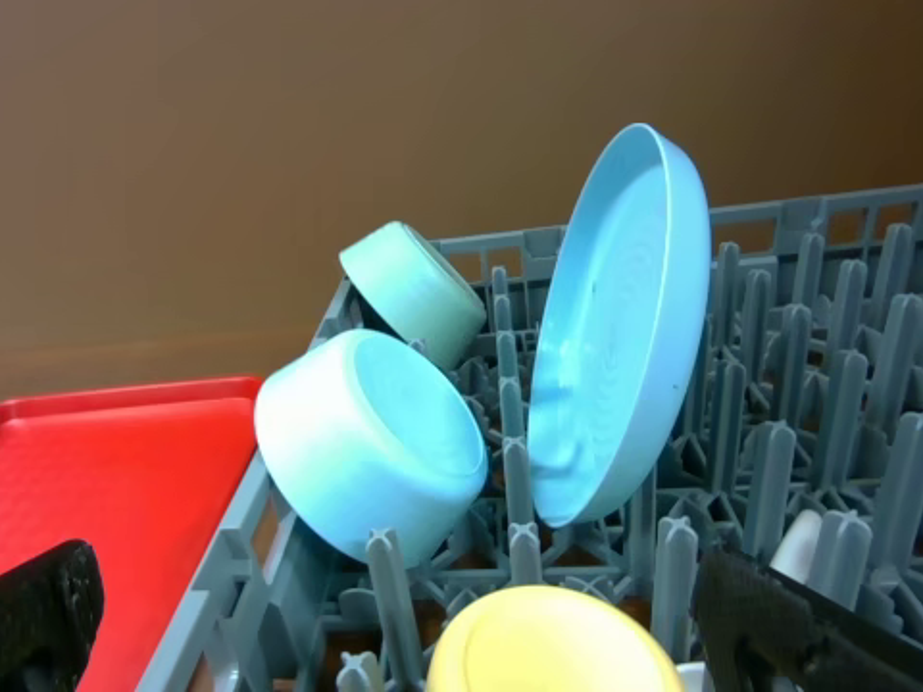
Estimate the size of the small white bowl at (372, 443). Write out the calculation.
True size ≈ 10.2 cm
Opposite edges: (309, 352), (437, 544)
Size in pixels = √((437 − 309)² + (544 − 352)²) = 231 px
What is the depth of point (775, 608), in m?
0.08
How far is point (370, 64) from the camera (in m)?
0.53
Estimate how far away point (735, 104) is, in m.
0.51
